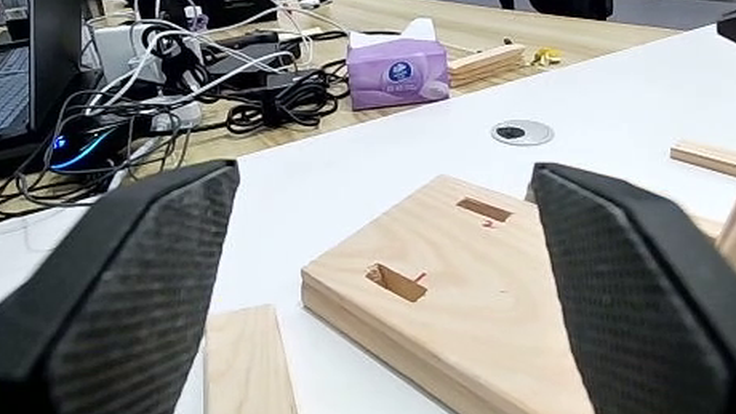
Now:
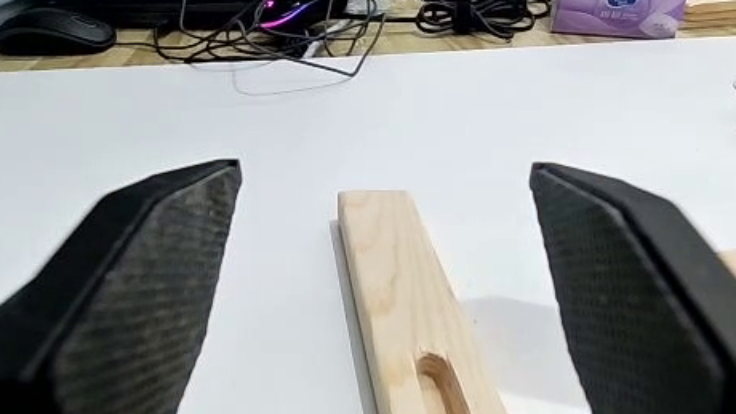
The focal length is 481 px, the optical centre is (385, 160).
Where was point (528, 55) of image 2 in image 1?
[331, 139]
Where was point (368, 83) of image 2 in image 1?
hidden
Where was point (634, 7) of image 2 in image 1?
[411, 79]
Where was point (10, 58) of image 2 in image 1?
out of view
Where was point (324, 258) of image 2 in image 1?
out of view
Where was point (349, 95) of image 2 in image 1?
hidden
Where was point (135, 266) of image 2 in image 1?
on the gripper
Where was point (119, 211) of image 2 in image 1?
on the gripper
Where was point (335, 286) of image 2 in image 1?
out of view
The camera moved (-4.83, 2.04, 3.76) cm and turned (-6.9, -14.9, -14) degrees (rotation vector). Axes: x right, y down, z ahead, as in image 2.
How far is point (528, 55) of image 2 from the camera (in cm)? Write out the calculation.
In image 1: (331, 139)
Lens distortion: small
With the camera's turn undone = (331, 139) rotated by (6.9, 14.9, 14) degrees = (470, 83)
Shift in x = 470 - 528 = -58 px
Pixels from centre = 470 - 385 = 85 px
Depth = (focal length * move right - pixels from centre * move ahead) / shift = (481 * (-4.83) - 85 * 3.76) / (-58) = (-2323.23 - 319.6) / (-58) = -2642.83 / (-58) = 45.6 cm
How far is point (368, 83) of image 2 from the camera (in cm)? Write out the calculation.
In image 1: hidden, so can't triangulate
Depth ≈ 40.5 cm
